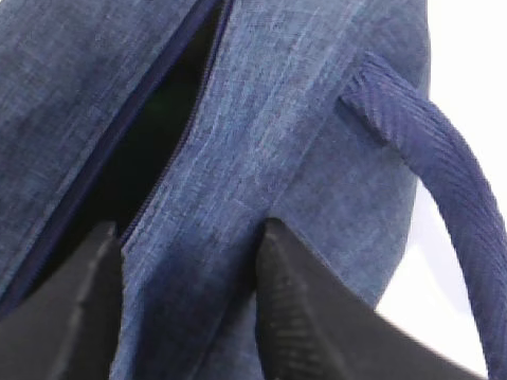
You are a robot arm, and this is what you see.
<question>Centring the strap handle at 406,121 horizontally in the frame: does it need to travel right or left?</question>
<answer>Left</answer>
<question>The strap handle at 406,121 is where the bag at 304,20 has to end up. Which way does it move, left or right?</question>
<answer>Right</answer>
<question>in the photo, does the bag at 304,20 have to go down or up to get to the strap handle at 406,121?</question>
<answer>Down</answer>
